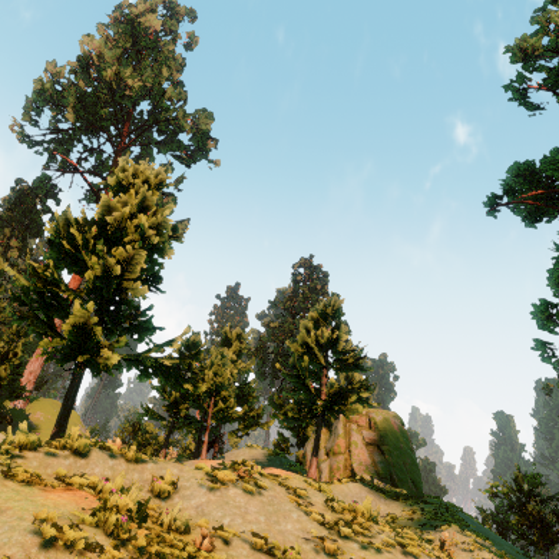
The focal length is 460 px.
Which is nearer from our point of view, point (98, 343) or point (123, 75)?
point (98, 343)

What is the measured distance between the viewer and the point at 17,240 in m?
46.6

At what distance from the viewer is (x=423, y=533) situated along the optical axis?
1807 centimetres

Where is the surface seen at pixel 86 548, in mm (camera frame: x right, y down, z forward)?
(-2528, 3466, 5796)

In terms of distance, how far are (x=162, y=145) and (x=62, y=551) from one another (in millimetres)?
48711

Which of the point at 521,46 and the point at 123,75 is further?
the point at 123,75

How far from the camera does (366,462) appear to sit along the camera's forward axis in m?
22.2

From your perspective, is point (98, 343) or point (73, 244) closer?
point (98, 343)

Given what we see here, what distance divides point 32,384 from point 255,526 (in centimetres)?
3778

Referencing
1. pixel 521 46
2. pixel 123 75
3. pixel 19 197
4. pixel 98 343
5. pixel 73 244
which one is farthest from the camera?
pixel 19 197

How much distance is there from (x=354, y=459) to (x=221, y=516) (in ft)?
47.5

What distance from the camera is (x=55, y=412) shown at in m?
39.8

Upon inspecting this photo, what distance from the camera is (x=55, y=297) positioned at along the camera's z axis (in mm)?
14302

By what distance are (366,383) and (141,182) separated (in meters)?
10.1

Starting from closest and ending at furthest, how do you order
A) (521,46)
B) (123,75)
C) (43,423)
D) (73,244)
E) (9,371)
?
1. (73,244)
2. (521,46)
3. (9,371)
4. (43,423)
5. (123,75)

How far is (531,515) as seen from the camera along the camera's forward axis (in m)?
36.7

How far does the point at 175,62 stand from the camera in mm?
57336

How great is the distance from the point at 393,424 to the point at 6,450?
20.0 m

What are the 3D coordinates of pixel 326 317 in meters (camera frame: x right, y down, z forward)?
(1.50, 1.30, 16.78)

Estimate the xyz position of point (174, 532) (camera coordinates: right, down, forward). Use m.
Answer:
(-1.89, 4.37, 7.99)

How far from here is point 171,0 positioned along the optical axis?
58.9m

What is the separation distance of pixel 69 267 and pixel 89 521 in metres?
9.31

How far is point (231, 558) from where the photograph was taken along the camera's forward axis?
7935 millimetres
